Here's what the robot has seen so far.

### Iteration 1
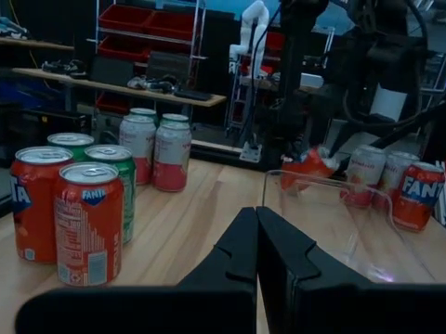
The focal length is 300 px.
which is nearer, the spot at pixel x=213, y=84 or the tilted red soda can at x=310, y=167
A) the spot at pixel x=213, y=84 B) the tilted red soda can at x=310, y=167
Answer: B) the tilted red soda can at x=310, y=167
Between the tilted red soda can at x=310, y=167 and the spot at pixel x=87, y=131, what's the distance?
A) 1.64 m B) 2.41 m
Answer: B) 2.41 m
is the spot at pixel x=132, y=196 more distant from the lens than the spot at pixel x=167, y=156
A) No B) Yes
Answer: A) No

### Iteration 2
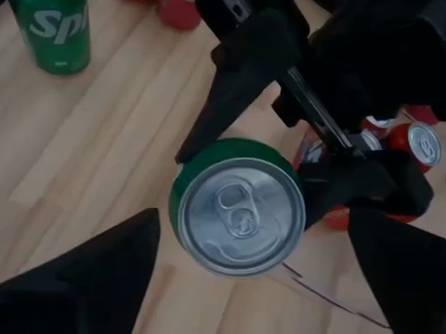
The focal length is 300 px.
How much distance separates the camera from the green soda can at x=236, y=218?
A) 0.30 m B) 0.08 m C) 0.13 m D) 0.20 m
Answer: C) 0.13 m

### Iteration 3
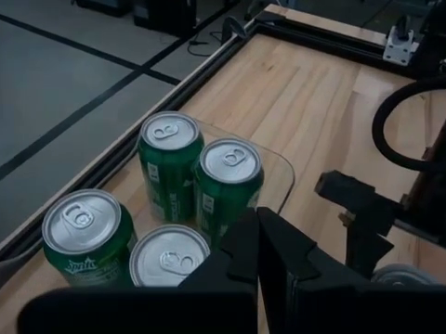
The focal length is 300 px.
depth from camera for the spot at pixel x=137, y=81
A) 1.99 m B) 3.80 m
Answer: A) 1.99 m
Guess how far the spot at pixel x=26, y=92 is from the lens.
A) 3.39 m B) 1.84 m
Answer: B) 1.84 m
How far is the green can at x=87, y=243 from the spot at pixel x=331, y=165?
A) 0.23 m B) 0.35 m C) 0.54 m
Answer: B) 0.35 m

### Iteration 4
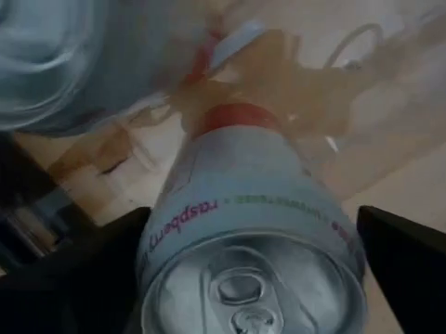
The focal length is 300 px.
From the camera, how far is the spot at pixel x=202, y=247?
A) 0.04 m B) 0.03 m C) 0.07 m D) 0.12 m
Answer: C) 0.07 m
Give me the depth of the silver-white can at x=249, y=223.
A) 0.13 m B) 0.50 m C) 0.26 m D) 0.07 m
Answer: D) 0.07 m

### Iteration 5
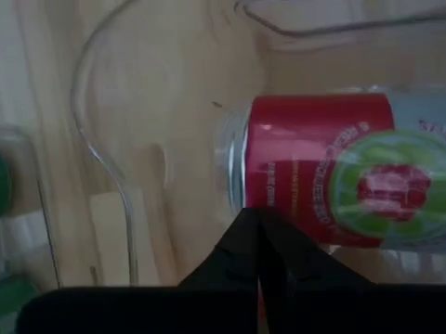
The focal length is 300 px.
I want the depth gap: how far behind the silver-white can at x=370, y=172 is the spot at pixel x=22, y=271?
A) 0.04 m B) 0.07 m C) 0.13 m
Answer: C) 0.13 m
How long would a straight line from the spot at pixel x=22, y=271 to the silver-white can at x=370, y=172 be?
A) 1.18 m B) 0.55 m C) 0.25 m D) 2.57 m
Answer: C) 0.25 m
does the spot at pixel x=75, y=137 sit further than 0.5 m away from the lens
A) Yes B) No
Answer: B) No
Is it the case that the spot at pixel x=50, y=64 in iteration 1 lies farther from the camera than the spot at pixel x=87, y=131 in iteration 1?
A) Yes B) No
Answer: A) Yes
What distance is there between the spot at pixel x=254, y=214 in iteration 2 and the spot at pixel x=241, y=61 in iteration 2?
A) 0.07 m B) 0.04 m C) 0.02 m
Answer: A) 0.07 m
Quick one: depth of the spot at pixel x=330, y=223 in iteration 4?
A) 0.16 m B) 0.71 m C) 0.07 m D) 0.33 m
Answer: C) 0.07 m
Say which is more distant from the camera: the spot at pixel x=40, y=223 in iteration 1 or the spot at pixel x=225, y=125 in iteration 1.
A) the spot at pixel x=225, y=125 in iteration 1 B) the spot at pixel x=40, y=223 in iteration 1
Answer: A) the spot at pixel x=225, y=125 in iteration 1
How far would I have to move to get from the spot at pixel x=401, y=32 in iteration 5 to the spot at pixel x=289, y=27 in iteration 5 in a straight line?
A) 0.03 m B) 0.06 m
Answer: B) 0.06 m
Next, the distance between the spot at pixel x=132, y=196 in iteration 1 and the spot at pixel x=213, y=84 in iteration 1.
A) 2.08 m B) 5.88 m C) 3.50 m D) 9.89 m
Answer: C) 3.50 m
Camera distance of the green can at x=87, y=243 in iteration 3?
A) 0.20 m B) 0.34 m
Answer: A) 0.20 m
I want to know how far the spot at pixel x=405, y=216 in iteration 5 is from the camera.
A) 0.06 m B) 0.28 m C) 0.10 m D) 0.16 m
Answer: C) 0.10 m
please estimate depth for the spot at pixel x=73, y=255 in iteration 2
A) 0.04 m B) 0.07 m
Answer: B) 0.07 m
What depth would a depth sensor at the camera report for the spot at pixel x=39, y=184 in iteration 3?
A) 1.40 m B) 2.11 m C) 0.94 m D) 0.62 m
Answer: A) 1.40 m
